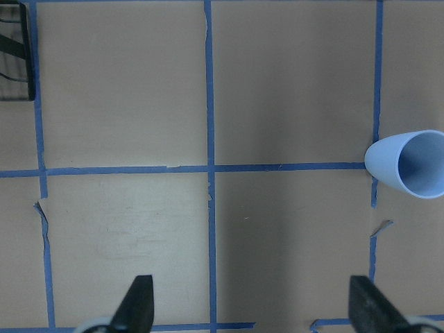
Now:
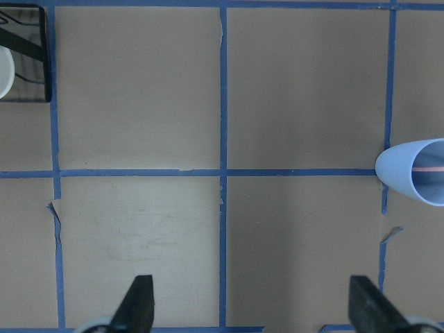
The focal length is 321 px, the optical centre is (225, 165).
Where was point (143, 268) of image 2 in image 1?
[133, 266]
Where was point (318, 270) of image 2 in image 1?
[308, 265]
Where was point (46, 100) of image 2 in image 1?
[29, 98]
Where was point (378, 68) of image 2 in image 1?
[366, 60]
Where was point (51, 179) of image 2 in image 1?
[37, 178]
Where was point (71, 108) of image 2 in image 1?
[55, 106]
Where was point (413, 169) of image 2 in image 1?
[400, 162]
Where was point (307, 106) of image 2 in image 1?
[295, 100]
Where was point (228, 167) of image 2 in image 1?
[216, 163]
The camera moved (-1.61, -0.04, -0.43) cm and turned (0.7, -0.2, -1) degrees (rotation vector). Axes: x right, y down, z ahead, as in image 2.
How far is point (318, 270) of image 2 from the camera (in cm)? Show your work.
Same point in image 1: (308, 265)
Lens distortion: small
With the camera's turn undone = (308, 265) rotated by (-0.7, 0.2, 1) degrees = (308, 271)
Shift in x = 308 - 318 = -10 px
Pixels from centre = 308 - 225 = 83 px
Depth = (focal length * move right - pixels from centre * move ahead) / shift = (321 * (-1.61) - 83 * (-0.43)) / (-10) = (-516.81 - (-35.69)) / (-10) = -481.12 / (-10) = 48.1 cm
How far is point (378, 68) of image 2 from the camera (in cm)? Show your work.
Same point in image 1: (366, 60)
Lens distortion: small
With the camera's turn undone = (366, 60) rotated by (-0.7, 0.2, 1) degrees = (369, 67)
Shift in x = 369 - 378 = -9 px, too small to triangulate
Depth by eye: about 46.1 cm
